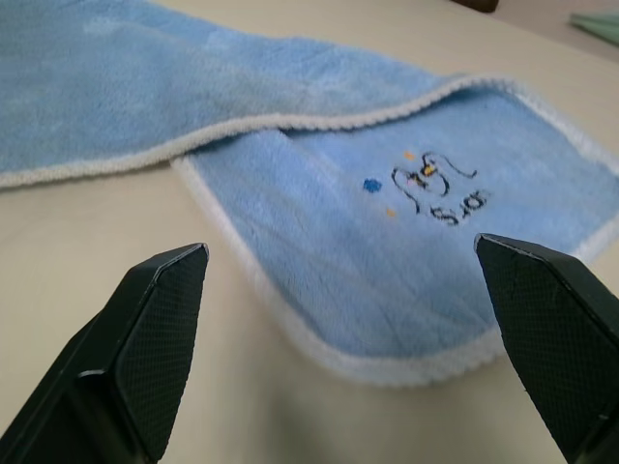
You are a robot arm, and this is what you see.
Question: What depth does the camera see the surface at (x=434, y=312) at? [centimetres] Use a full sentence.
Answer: The distance from the camera to the surface at (x=434, y=312) is 14.8 cm.

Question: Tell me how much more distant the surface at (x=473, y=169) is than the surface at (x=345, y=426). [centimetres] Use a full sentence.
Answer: The offset in depth of the surface at (x=473, y=169) relative to the surface at (x=345, y=426) is 8.9 cm.

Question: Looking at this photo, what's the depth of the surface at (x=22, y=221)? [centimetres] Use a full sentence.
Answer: In camera coordinates, the surface at (x=22, y=221) has a depth of 16.6 cm.

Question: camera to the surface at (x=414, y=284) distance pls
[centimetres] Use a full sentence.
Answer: From the viewpoint of this photo, the surface at (x=414, y=284) is 15.6 cm away.

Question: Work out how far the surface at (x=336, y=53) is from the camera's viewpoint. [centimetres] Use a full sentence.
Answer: Looking through the camera, the surface at (x=336, y=53) is about 27.9 cm away.

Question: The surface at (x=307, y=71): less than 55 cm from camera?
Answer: Yes.

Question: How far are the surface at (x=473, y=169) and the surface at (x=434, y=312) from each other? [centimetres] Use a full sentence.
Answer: The Euclidean distance from the surface at (x=473, y=169) to the surface at (x=434, y=312) measures 10.2 cm.

